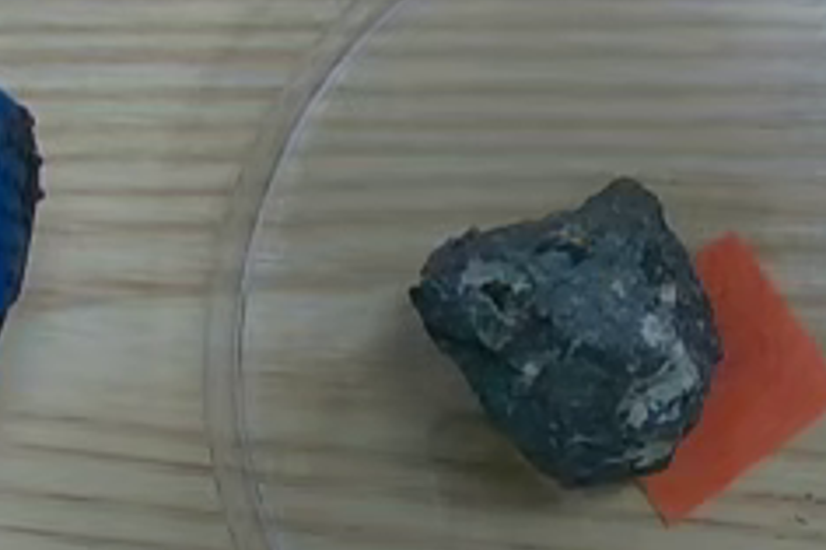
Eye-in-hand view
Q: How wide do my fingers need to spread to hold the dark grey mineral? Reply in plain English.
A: That'd be about 0.8 inches.
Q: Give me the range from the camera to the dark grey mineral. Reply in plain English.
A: It's about 4.5 inches away.
